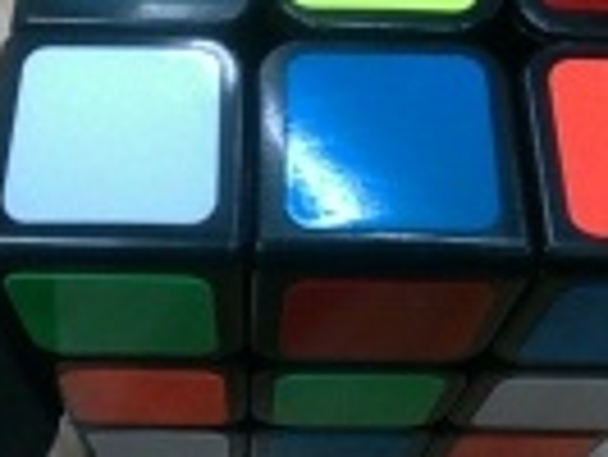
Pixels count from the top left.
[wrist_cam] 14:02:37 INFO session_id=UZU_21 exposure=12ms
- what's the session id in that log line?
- UZU_21
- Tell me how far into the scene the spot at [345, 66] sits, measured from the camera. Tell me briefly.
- 64 millimeters, roughly.
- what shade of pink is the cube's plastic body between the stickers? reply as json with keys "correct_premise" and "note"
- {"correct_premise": false, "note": "the plastic between the stickers is black, not pink"}
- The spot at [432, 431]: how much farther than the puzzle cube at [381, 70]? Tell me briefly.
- Close to 24 millimeters.
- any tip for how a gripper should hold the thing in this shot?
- grip it squarely on two opposite sides with light pressure so the layers don't twist.
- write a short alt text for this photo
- a close-up of a scrambled puzzle cube with colourful stickers on black plastic.
